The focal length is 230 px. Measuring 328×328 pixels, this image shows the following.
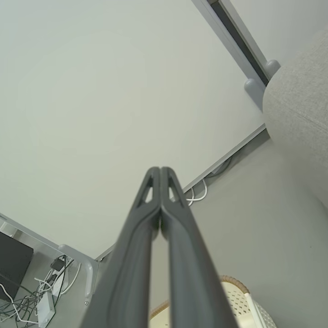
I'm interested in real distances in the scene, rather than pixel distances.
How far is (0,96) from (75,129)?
0.749 feet

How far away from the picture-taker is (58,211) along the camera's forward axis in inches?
33.63

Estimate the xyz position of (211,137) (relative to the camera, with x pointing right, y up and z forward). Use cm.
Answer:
(16.3, 9.1, 76.7)

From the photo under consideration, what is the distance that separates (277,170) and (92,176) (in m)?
0.625

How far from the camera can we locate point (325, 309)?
1.368ft

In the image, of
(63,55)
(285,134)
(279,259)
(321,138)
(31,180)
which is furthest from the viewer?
(31,180)

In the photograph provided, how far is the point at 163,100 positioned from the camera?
2.262ft

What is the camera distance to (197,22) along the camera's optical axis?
0.594 metres

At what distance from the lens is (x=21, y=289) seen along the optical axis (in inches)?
66.81

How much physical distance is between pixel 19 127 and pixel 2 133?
0.210 feet

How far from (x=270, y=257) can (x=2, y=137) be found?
0.855m

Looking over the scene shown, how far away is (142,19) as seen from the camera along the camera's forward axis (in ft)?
1.893

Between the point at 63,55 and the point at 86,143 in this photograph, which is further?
the point at 86,143

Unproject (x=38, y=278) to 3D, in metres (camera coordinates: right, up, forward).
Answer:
(-0.947, -0.865, 1.643)

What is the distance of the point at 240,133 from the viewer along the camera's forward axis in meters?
0.773

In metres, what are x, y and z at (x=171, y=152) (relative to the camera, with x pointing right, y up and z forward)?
(0.024, 0.039, 0.781)

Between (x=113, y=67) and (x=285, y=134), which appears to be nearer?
(x=285, y=134)

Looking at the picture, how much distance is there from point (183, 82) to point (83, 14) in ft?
1.044

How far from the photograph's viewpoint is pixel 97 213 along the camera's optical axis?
88.1 cm

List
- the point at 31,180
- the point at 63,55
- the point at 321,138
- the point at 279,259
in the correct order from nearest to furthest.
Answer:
the point at 321,138, the point at 279,259, the point at 63,55, the point at 31,180

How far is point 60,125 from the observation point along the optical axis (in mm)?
693

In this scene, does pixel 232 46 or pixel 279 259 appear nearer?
pixel 279 259

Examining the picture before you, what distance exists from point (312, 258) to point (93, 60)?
737 mm
